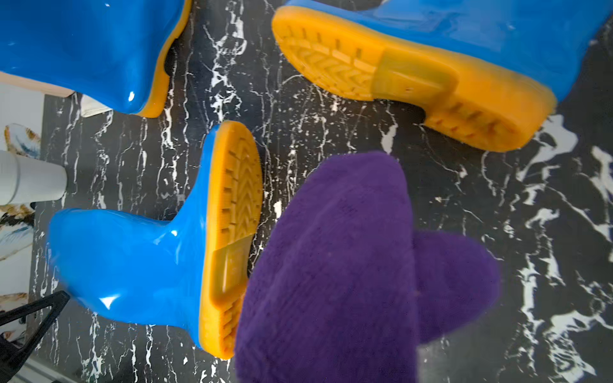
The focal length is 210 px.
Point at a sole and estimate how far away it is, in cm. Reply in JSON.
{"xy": [486, 105], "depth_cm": 14.6}
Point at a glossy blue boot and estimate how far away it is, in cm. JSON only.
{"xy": [480, 60], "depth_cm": 14.2}
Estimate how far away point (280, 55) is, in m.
0.276
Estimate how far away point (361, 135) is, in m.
0.234
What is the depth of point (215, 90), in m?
0.310
